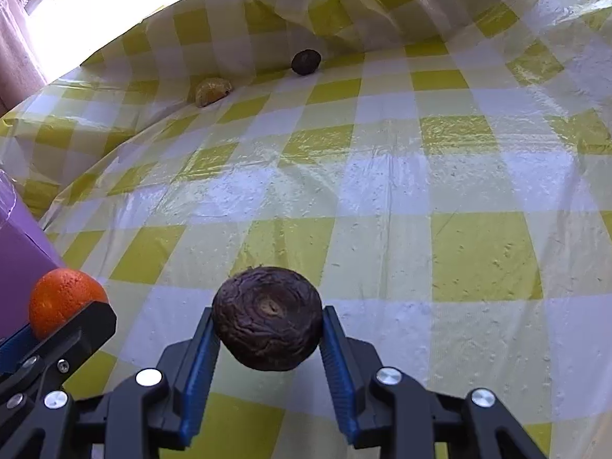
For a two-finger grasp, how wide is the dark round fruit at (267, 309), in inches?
A grasp on the dark round fruit at (267, 309) requires a jaw opening of about 1.5 in.
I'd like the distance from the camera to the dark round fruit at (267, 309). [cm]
From where the picture was taken, the dark round fruit at (267, 309) is about 11.0 cm away.
